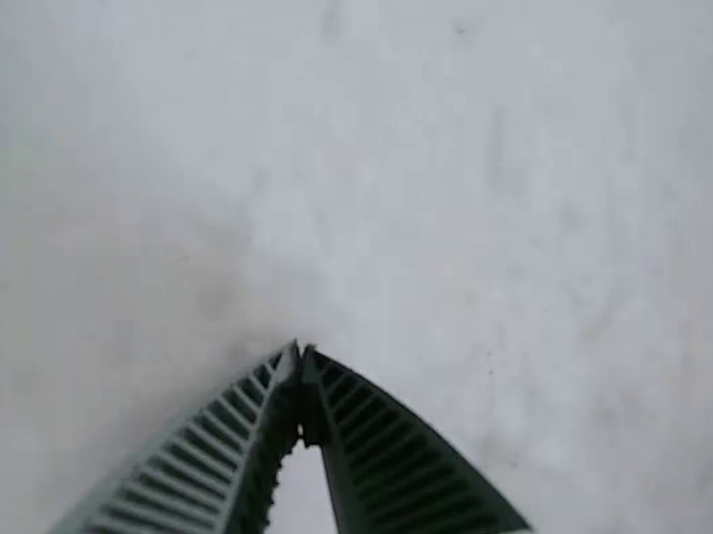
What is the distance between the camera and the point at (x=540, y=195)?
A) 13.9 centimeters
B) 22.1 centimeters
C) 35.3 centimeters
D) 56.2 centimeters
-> A
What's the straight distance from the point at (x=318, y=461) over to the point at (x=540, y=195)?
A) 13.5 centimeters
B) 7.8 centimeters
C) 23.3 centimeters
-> B
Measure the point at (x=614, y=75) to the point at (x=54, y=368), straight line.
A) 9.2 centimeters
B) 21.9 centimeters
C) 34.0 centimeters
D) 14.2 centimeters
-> D
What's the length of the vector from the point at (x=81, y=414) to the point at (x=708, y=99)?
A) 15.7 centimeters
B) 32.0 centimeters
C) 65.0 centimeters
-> A
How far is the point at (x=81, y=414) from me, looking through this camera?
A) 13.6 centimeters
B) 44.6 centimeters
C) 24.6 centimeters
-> A
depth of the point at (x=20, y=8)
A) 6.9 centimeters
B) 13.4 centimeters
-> B
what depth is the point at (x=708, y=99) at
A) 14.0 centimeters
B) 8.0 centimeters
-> A
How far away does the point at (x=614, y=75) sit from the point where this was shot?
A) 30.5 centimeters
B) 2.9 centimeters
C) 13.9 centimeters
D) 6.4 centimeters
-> C
